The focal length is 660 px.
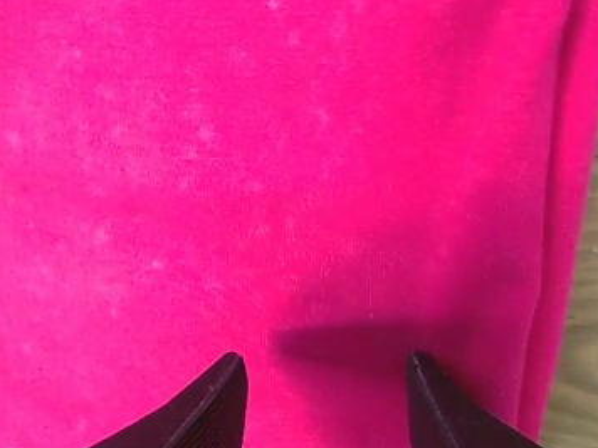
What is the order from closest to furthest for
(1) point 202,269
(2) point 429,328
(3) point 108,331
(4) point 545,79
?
(4) point 545,79 → (2) point 429,328 → (1) point 202,269 → (3) point 108,331

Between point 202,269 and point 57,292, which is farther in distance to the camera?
point 57,292

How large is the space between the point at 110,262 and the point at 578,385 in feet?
0.391

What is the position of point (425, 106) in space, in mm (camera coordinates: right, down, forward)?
(24, -22, 125)

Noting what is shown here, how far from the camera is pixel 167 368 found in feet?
0.579

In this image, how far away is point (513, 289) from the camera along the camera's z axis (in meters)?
0.125

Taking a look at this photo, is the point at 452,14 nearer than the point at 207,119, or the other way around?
the point at 452,14

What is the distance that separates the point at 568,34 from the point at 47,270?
0.483 feet

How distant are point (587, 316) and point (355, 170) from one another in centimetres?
5.5

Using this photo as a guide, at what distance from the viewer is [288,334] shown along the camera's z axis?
154mm

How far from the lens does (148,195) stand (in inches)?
6.40

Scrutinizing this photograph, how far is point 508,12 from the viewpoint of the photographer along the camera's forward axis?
0.371ft

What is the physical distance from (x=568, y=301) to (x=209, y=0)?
0.311 feet

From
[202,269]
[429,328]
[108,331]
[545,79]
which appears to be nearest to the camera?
[545,79]

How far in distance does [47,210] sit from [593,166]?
0.137 meters

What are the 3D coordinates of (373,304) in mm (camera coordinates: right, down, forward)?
(16, 17, 141)

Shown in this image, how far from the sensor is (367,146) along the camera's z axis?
5.20 inches

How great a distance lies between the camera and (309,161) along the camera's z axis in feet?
0.456

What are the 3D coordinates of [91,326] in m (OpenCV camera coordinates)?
(-0.058, 0.029, 0.187)

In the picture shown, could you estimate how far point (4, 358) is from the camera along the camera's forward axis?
21.2cm

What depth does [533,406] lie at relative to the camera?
0.434ft

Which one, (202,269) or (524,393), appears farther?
(202,269)

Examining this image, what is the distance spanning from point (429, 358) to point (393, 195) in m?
0.036
